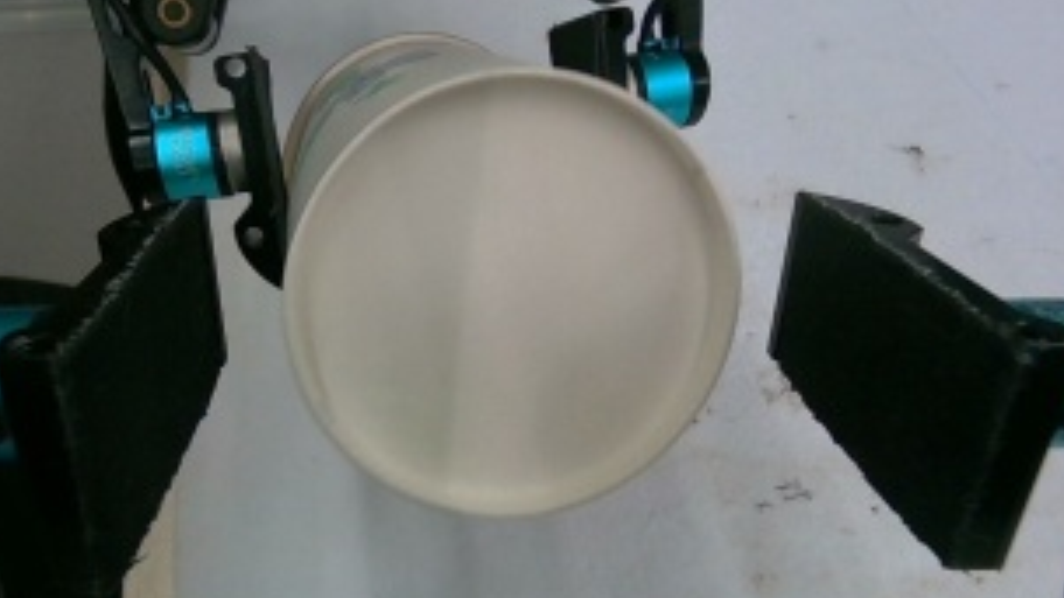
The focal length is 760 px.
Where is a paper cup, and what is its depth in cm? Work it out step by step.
Pixel: (512, 274)
Opposite edges: (288, 269), (736, 282)
Span in pixels = sqrt((736 - 288)^2 + (282 - 269)^2) = 448 px
Real span ≈ 5.5 cm
Depth = focal length * real span / span in pixels = 760 * 5.5 / 448 = 9.3 cm
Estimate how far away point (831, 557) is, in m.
0.192
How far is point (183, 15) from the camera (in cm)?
11.8
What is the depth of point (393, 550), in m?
0.194
